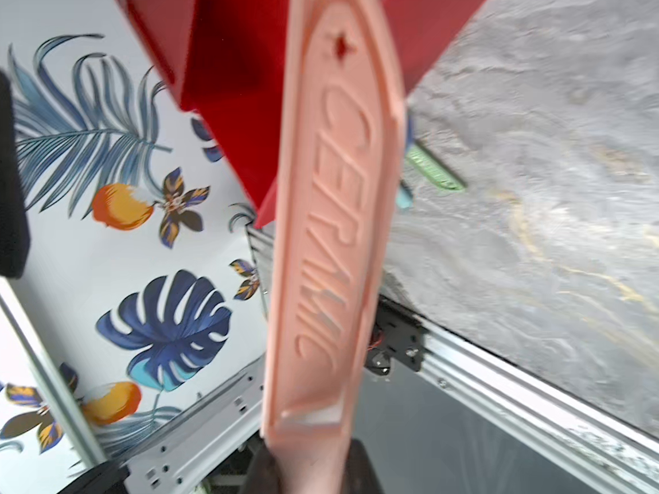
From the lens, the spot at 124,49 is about 52 cm away.
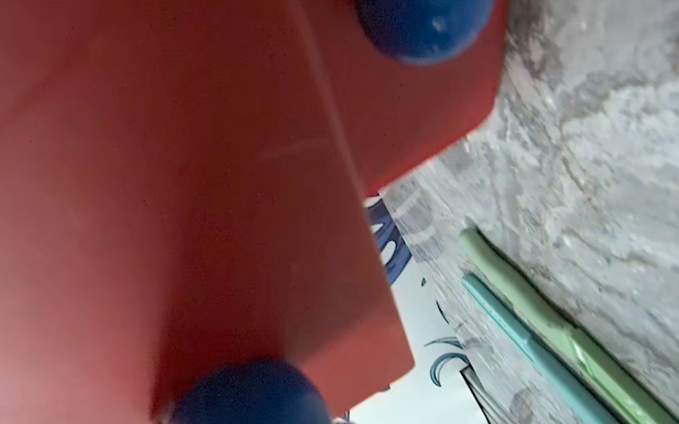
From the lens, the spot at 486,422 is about 66 cm away.
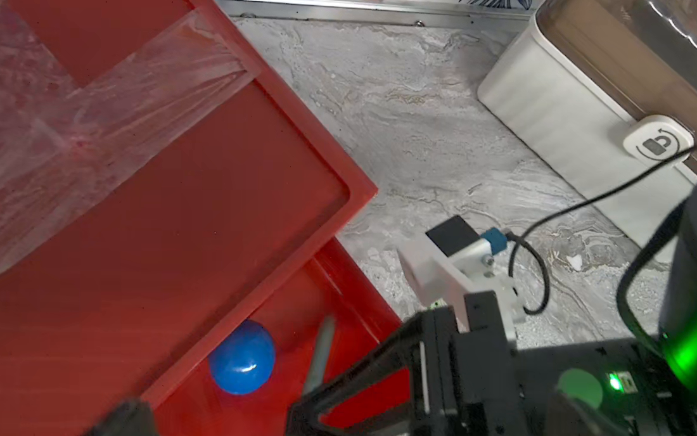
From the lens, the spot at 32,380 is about 16 cm away.
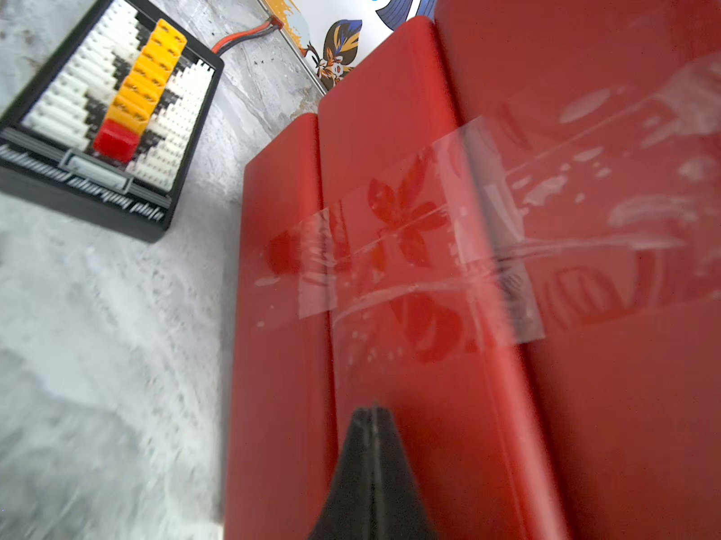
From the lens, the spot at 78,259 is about 15 cm away.
